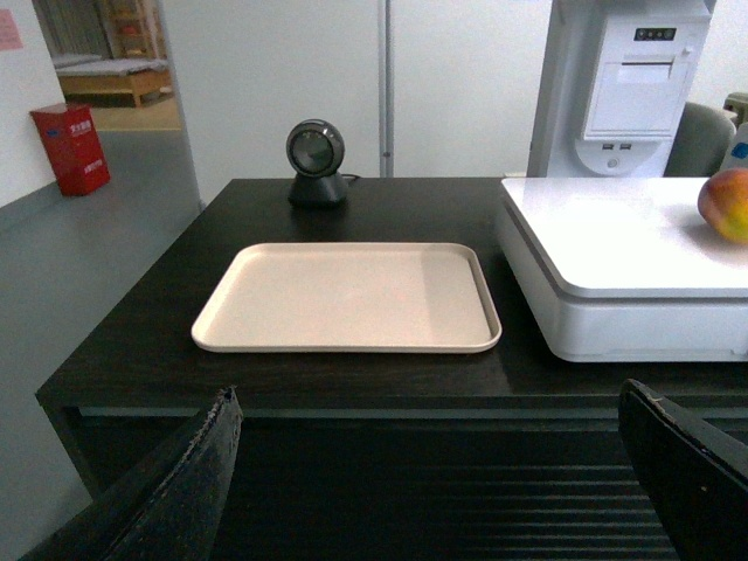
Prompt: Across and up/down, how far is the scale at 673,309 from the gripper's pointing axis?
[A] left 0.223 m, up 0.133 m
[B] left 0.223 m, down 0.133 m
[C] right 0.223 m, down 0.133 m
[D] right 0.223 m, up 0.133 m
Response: [C] right 0.223 m, down 0.133 m

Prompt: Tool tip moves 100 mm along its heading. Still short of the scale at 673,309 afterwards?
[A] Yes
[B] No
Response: [A] Yes

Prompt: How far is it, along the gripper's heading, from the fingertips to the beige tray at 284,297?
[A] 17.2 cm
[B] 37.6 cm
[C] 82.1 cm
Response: [B] 37.6 cm

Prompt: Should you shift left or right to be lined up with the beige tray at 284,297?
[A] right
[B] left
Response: [B] left

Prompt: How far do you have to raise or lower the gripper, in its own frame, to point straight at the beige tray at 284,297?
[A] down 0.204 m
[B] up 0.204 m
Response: [A] down 0.204 m

